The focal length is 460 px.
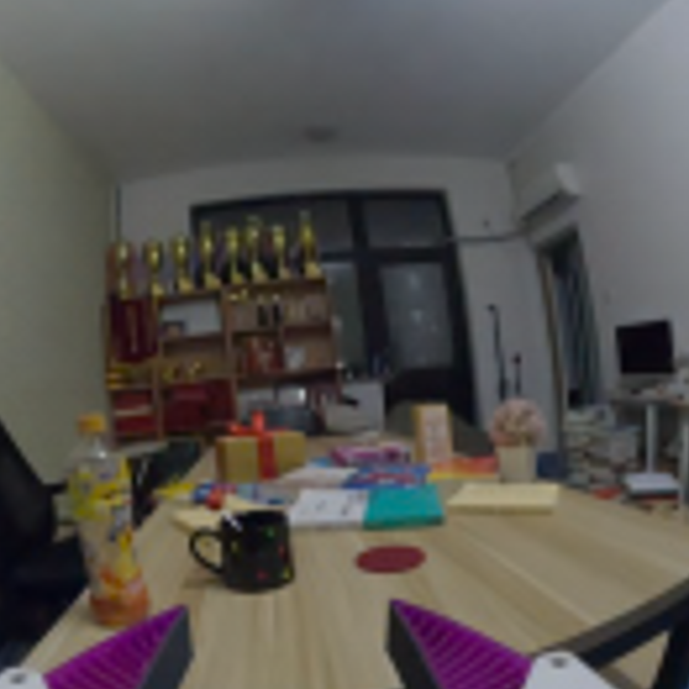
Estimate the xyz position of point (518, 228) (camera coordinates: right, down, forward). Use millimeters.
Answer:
(1751, -1214, 4311)

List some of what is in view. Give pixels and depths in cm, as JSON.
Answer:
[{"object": "long wooden tabletop", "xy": [486, 596], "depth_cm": 38.5}, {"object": "shelf", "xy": [239, 333], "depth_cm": 355.4}, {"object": "drink bottle", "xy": [118, 586], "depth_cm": 36.1}, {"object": "black chair", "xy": [13, 507], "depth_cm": 121.1}, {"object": "black mug", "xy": [249, 549], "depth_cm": 45.6}]

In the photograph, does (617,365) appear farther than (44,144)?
Yes

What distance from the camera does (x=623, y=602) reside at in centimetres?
31.3

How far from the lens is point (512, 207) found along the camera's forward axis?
435.8 cm

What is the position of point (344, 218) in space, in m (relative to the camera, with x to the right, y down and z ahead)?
(0.023, -1.152, 4.075)

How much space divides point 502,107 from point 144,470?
383.9 centimetres

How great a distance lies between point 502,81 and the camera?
2.865m

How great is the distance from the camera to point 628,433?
220.1cm

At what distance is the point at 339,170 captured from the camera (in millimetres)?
4058

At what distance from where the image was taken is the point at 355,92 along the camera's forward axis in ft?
9.926

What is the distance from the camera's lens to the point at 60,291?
8.337ft

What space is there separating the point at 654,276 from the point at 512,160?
2212mm

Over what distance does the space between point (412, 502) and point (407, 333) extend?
3395mm

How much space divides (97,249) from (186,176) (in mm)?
1103

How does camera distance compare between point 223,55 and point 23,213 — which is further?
point 223,55

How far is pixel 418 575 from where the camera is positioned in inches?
18.20
